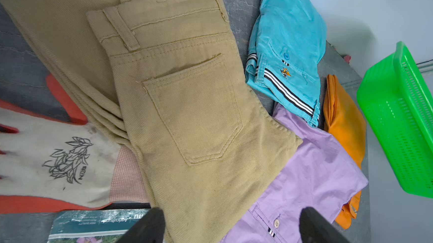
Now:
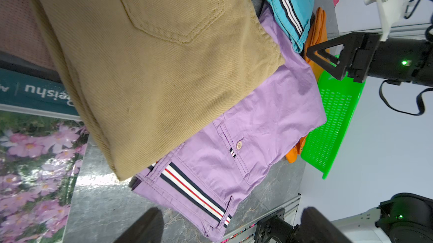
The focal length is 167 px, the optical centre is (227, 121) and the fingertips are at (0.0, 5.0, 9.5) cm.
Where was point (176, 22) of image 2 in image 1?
[212, 147]
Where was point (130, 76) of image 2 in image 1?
[188, 199]
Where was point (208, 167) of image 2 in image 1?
out of view
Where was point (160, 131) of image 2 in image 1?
[207, 230]
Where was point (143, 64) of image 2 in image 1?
[194, 186]
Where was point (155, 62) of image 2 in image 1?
[201, 180]
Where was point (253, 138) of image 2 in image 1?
[289, 213]
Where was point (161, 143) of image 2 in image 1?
[209, 239]
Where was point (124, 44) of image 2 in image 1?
[183, 180]
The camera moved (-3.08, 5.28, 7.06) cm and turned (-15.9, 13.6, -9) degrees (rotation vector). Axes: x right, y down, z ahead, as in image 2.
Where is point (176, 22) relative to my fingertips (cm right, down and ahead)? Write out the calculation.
Match in image 1: (212, 147)
Lens distortion: small, but non-square pixels can throw off triangulation
Estimated depth ~ 16.3 cm
Right of the camera ~ -5.1 cm
Down from the camera ~ -9.1 cm
From the fingertips = (right, down, depth) - fingertips = (-5.1, -9.1, 16.3) - (0.0, 5.0, 9.5) = (-5.1, -14.1, 6.8) cm
Would closing now pinch that exact spot? no
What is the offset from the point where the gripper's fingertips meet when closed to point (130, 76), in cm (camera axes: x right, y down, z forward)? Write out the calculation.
Match in image 1: (188, 199)
Lens distortion: small, but non-square pixels can throw off triangulation
Estimated depth ~ 13.0 cm
Right of the camera ~ -7.6 cm
Down from the camera ~ -3.3 cm
From the fingertips = (right, down, depth) - fingertips = (-7.6, -3.3, 13.0) - (0.0, 5.0, 9.5) = (-7.6, -8.3, 3.5) cm
Would closing now pinch that exact spot? no
